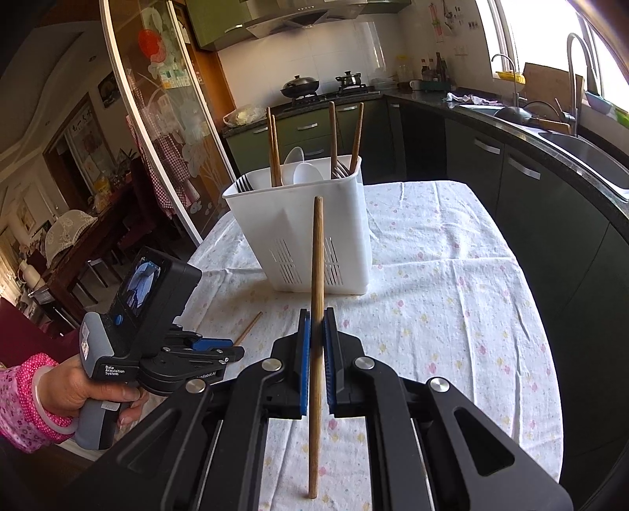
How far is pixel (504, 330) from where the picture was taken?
20.0 centimetres

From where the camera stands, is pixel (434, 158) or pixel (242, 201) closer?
pixel (242, 201)

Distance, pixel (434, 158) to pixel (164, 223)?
186.1 centimetres

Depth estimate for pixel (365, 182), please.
195.6 centimetres

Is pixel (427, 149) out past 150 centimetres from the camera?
no

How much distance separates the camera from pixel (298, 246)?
26.1 centimetres

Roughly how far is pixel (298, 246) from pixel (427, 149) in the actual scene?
119.0 centimetres

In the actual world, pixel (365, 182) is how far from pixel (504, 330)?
191.8 centimetres

